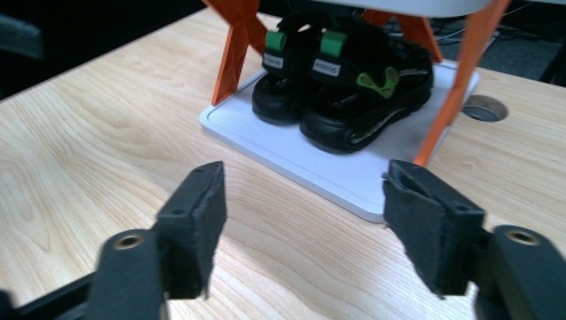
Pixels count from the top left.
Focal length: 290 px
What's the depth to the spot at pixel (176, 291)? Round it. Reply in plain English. Depth: 0.07 m.
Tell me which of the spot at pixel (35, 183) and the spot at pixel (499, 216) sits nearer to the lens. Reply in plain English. The spot at pixel (499, 216) is closest.
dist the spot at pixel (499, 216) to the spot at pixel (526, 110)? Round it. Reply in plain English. Roughly 0.16 m in a straight line.
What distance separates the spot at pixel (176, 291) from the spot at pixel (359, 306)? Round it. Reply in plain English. Around 0.16 m.
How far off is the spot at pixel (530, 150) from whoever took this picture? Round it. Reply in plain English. The spot at pixel (530, 150) sits about 0.28 m away.
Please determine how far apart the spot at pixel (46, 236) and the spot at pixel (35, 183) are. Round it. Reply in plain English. Around 0.08 m, point to point.
